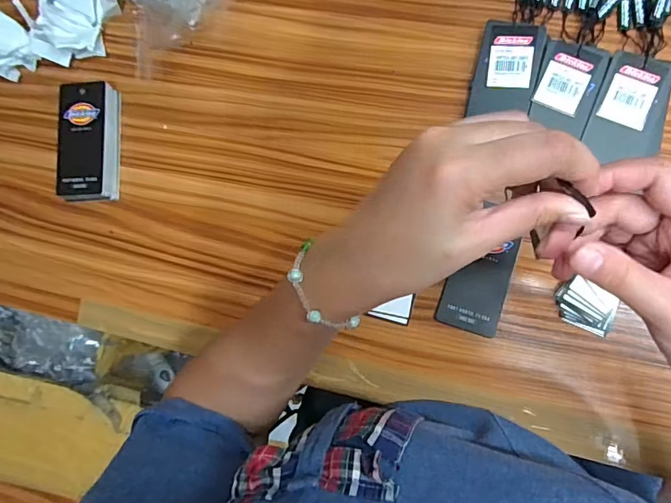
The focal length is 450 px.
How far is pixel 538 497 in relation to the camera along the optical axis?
224 millimetres

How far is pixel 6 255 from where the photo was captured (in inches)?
19.56

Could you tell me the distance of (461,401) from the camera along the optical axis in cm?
37.2

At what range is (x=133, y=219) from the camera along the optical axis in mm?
469

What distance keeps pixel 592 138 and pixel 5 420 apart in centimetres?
60.2

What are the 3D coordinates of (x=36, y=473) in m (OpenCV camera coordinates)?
(-0.282, 0.214, 0.477)

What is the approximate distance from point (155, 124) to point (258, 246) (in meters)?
0.161

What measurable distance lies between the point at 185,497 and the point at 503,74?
0.370 m

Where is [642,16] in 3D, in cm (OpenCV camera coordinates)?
(25.5, -19.4, 34.6)

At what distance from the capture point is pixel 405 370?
38.7 cm

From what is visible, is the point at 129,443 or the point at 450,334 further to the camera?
the point at 450,334

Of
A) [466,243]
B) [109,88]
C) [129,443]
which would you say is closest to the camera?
[466,243]

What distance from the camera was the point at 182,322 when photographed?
44.6 cm

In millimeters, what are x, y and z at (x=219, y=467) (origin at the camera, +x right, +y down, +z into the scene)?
(-66, 128, 278)

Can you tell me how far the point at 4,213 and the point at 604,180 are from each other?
1.788 ft

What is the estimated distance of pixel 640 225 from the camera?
201mm

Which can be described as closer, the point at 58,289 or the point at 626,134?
the point at 626,134

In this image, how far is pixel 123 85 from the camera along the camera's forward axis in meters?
0.485

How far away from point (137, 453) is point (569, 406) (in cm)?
31.1

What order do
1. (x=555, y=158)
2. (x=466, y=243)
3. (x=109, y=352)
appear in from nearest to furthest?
(x=555, y=158)
(x=466, y=243)
(x=109, y=352)

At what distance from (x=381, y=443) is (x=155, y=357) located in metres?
0.380

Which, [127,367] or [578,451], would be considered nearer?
[578,451]

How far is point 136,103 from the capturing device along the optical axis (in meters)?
0.479
